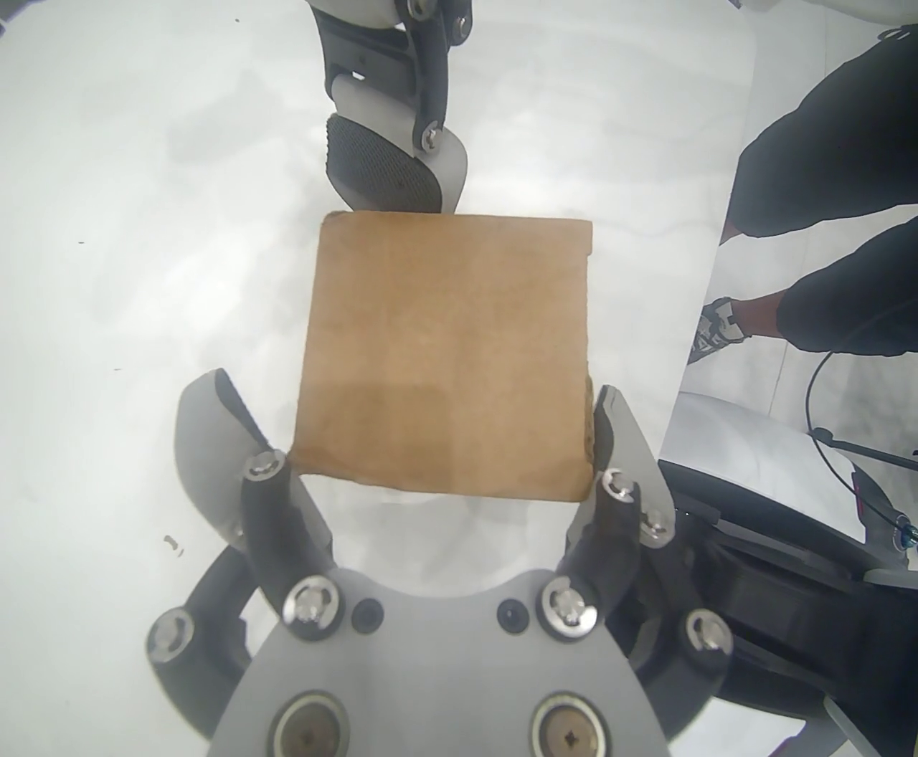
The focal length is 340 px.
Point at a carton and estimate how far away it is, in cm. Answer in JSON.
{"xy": [443, 343], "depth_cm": 9.9}
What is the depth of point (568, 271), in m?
0.104
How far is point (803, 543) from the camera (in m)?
0.518
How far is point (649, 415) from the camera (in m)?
0.186
